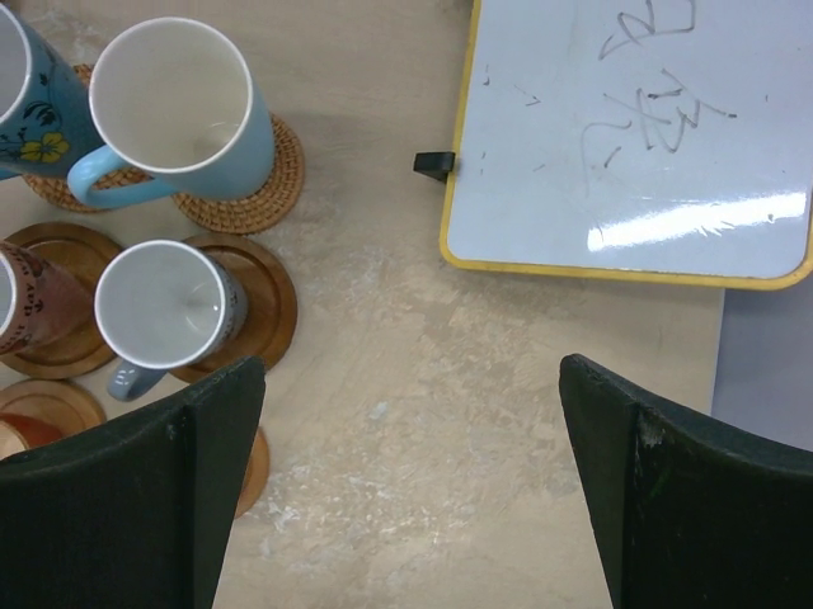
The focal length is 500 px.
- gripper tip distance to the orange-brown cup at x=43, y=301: 248 mm
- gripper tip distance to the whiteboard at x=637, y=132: 226 mm
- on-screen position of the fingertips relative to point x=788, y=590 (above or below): above
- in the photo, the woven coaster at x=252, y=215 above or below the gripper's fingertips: above
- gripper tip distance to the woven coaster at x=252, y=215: 253 mm
